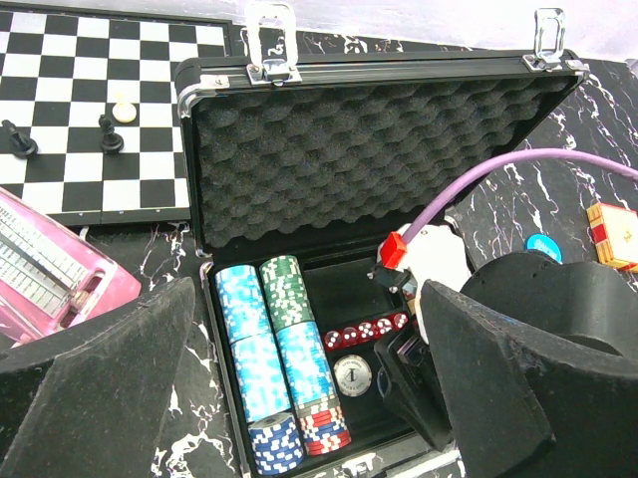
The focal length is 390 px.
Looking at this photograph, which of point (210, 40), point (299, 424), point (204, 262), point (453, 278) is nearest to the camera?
point (453, 278)

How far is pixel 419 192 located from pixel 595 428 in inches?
14.52

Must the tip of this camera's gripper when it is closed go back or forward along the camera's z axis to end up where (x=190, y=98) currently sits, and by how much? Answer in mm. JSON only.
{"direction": "forward", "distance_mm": 55}

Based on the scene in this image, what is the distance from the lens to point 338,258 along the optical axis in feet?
1.392

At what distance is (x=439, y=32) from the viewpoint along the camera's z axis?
2.131 feet

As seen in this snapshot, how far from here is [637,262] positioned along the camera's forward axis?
51.8 cm

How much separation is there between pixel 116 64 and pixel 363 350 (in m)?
0.443

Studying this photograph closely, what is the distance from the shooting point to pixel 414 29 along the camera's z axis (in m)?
0.635

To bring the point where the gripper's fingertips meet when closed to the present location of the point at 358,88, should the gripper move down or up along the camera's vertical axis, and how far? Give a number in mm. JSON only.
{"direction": "up", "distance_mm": 116}

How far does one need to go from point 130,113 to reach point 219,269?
0.217 meters

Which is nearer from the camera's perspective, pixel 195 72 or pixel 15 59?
pixel 195 72

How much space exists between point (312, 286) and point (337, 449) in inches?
6.25

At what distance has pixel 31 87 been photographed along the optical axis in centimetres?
43.3

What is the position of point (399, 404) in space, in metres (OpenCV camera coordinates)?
(0.071, 0.132, 0.316)

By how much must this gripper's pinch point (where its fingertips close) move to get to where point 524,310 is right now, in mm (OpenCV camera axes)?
(95, 12, 20)

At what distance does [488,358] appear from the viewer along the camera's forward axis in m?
0.095

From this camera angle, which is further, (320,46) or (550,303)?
(320,46)

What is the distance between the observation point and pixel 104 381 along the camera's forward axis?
86 millimetres

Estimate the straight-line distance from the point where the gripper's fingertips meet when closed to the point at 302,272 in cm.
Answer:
26.2

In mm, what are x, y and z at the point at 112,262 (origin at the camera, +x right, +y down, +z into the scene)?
(-167, 17, 326)

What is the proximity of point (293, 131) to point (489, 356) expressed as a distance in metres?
0.208

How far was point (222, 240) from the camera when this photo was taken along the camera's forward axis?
368mm

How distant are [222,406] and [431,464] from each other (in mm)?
203

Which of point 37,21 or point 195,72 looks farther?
point 37,21

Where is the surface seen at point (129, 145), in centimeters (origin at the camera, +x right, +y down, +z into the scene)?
(-20.1, -10.6, 42.8)

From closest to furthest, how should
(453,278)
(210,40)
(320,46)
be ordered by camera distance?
(453,278) < (210,40) < (320,46)

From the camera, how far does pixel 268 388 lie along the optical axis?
33.0 cm
